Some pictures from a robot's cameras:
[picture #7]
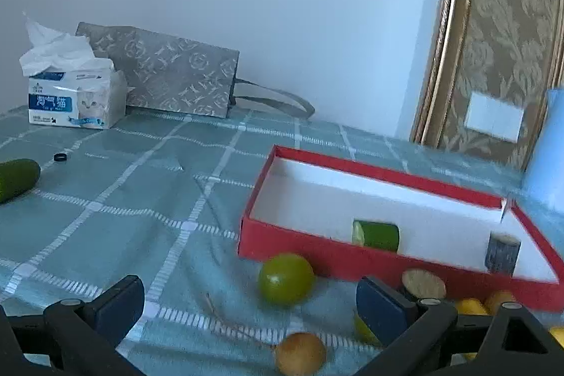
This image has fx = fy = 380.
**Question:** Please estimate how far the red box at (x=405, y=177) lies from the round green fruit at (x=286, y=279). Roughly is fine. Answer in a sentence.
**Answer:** A string stretched from the red box at (x=405, y=177) to the round green fruit at (x=286, y=279) would measure 27 cm.

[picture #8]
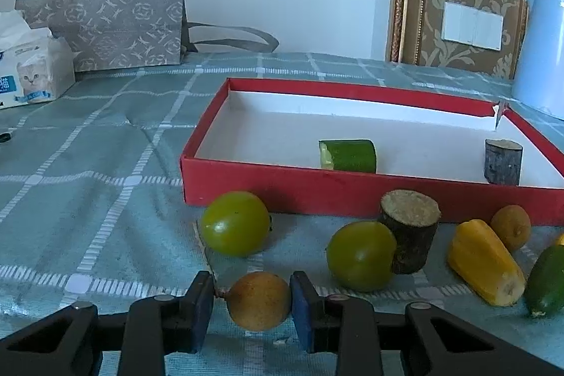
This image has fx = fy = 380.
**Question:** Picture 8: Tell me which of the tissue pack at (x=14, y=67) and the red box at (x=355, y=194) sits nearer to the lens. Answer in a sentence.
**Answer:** Between the tissue pack at (x=14, y=67) and the red box at (x=355, y=194), the one more in the foreground is the red box.

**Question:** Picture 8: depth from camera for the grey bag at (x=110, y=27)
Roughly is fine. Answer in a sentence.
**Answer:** The distance from the camera to the grey bag at (x=110, y=27) is 51 cm.

